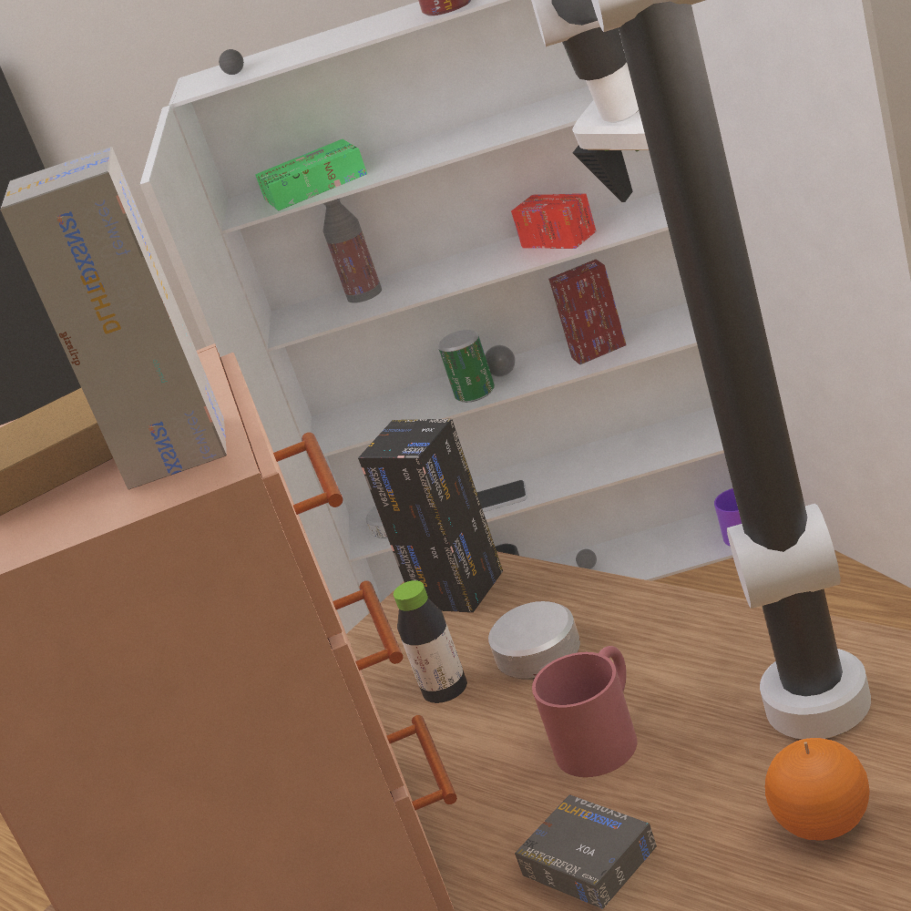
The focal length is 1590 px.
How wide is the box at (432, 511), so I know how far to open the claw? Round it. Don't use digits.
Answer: Ten centimetres
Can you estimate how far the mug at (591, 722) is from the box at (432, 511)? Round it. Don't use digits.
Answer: Thirty-three centimetres
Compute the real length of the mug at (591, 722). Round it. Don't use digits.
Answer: Eleven centimetres
